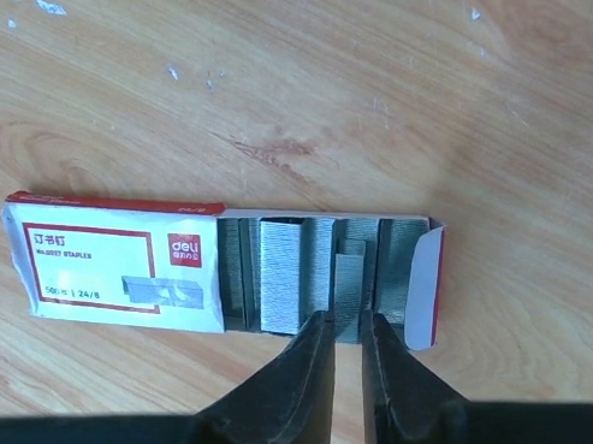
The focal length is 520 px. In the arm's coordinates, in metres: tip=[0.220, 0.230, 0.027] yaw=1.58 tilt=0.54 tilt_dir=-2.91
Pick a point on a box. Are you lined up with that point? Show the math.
Box: pixel (159, 265)
Where the gripper would land: (335, 303)
Error right in the picture ≈ -0.051 m
Error up in the picture ≈ 0.015 m
Picture right, in the arm's axes = (cos(yaw), sin(yaw)) = (cos(1.58), sin(1.58)) = (-0.009, 1.000)
Picture up, in the arm's axes = (-sin(yaw), cos(yaw)) = (-1.000, -0.009)
Move = error right × picture right + error up × picture up = -0.051 × (-0.009, 1.000) + 0.015 × (-1.000, -0.009) = (-0.015, -0.051) m
Goal = tip + move = (0.220, 0.230) + (-0.015, -0.051) = (0.205, 0.179) m
Distance to move = √((-0.015)² + (-0.051)²) = 0.053 m
Lined up (within 0.02 m)? 0.053 ≥ 0.02, so no
